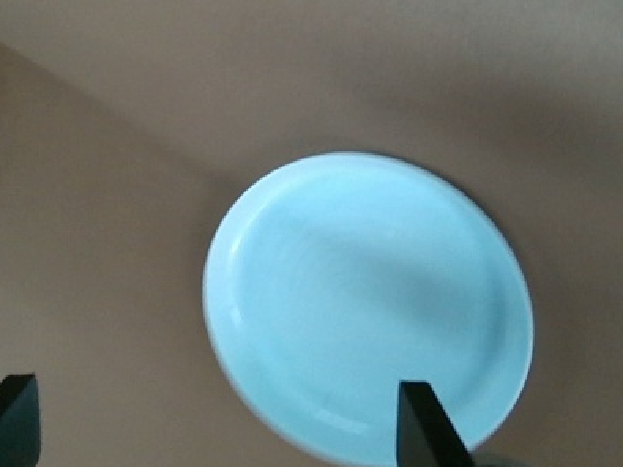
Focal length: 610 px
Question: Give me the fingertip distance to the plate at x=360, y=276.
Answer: About 0.193m.

